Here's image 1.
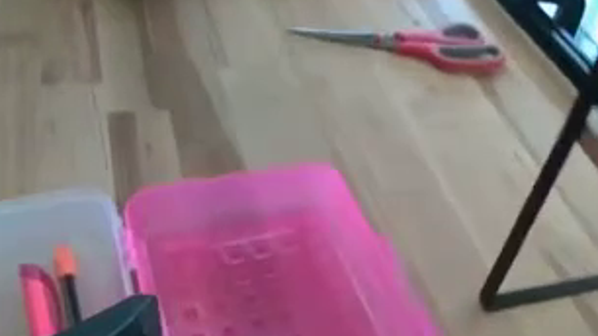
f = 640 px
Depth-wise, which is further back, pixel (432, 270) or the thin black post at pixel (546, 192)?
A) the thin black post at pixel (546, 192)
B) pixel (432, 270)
B
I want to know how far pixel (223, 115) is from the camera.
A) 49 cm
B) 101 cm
A
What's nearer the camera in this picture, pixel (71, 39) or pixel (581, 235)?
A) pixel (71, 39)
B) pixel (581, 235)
B
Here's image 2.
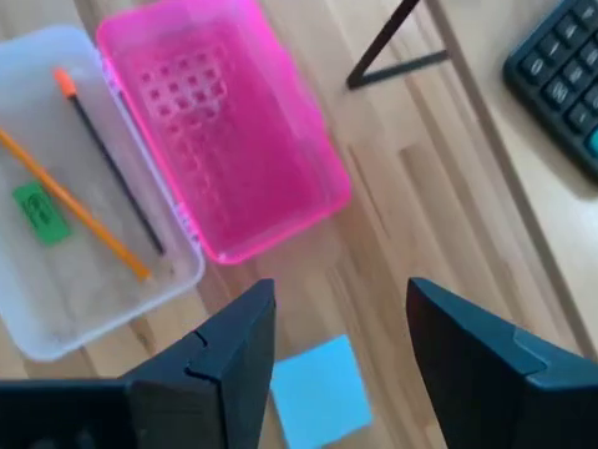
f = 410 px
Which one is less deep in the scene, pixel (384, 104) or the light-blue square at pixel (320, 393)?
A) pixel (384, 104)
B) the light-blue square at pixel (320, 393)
B
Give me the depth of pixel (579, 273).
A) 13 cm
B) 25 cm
B
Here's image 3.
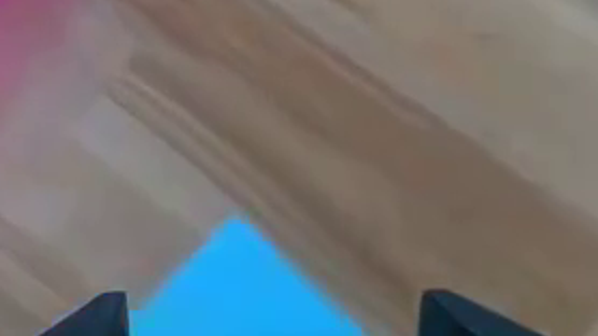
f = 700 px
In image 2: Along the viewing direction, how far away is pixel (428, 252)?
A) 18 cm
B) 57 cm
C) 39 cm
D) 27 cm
C
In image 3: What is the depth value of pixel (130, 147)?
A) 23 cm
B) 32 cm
A
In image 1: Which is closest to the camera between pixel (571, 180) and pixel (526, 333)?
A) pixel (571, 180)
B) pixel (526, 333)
B
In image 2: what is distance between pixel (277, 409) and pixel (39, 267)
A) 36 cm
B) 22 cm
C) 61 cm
B
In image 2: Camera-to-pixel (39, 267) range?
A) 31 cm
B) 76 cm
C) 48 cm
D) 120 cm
A
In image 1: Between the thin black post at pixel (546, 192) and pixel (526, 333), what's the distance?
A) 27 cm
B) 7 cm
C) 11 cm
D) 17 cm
C
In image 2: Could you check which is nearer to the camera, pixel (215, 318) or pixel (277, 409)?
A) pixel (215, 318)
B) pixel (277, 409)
A
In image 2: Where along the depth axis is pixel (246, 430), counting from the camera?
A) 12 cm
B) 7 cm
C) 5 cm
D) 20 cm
B
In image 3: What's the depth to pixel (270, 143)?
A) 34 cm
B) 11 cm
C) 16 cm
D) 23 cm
D
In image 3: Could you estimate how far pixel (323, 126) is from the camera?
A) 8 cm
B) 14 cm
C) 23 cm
C
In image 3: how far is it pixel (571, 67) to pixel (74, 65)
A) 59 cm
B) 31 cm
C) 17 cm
C
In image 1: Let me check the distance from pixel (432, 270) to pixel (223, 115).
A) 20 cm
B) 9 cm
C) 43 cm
A
